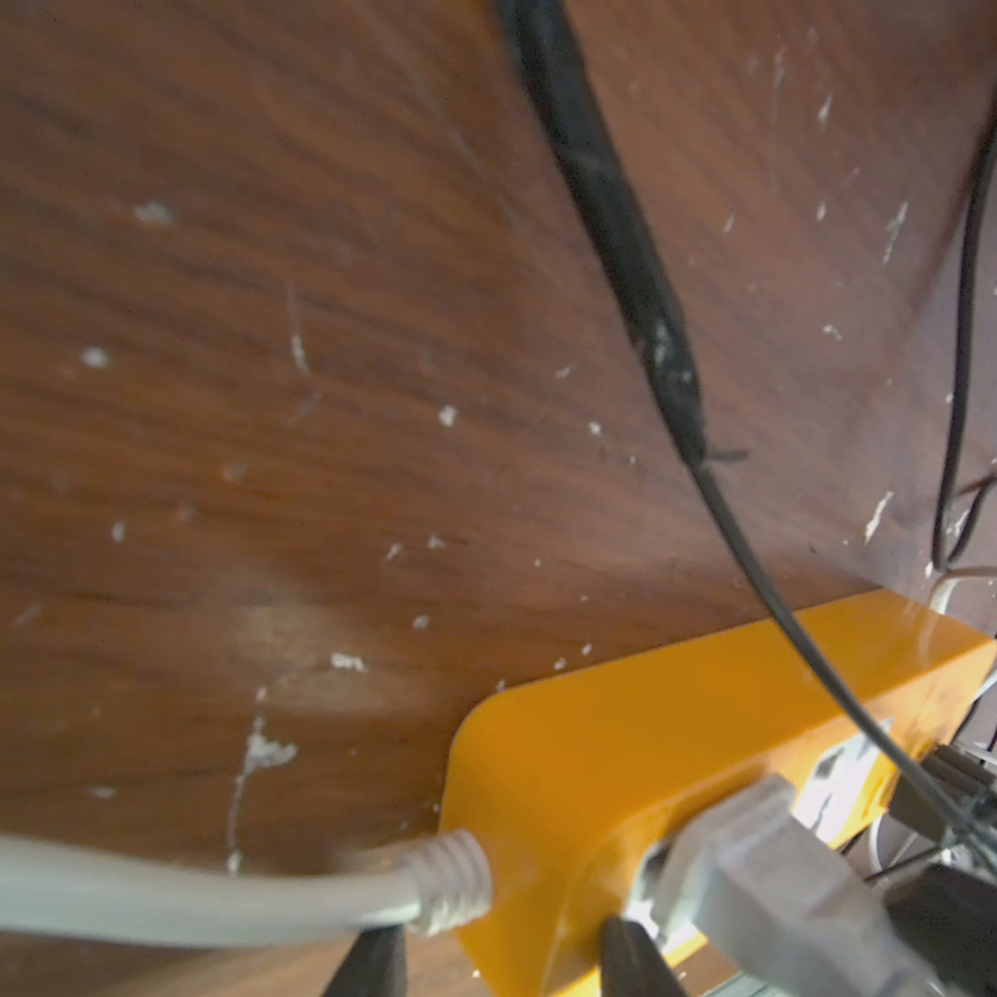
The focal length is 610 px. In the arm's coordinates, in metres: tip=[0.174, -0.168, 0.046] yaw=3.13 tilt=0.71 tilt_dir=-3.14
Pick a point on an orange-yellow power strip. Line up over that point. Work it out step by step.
Orange-yellow power strip: pixel (615, 751)
Going straight down, the gripper lands at: (496, 910)
Gap right in the image ≈ 0.022 m
Gap up in the image ≈ 0.019 m
Image right, in the arm's axes = (cos(yaw), sin(yaw)) = (cos(3.13), sin(3.13)) = (-1.000, 0.012)
Image up, in the arm's axes = (-sin(yaw), cos(yaw)) = (-0.012, -1.000)
Move = gap right × image right + gap up × image up = 0.022 × (-1.000, 0.012) + 0.019 × (-0.012, -1.000) = (-0.022, -0.019) m
Goal = tip + move = (0.174, -0.168) + (-0.022, -0.019) = (0.152, -0.187) m
Length of the move = √((-0.022)² + (-0.019)²) = 0.029 m
Lined up before the move (within 0.02 m)? 0.029 ≥ 0.02, so no
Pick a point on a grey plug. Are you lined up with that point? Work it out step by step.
Grey plug: pixel (755, 863)
Going straight down, the gripper lands at: (496, 910)
Gap right in the image ≈ 0.030 m
Gap up in the image ≈ 0.008 m
Image right, in the arm's axes = (cos(yaw), sin(yaw)) = (cos(3.13), sin(3.13)) = (-1.000, 0.012)
Image up, in the arm's axes = (-sin(yaw), cos(yaw)) = (-0.012, -1.000)
Move = gap right × image right + gap up × image up = 0.030 × (-1.000, 0.012) + 0.008 × (-0.012, -1.000) = (-0.030, -0.008) m
Goal = tip + move = (0.174, -0.168) + (-0.030, -0.008) = (0.144, -0.176) m
Length of the move = √((-0.030)² + (-0.008)²) = 0.031 m
Lined up (within 0.02 m)? 0.031 ≥ 0.02, so no
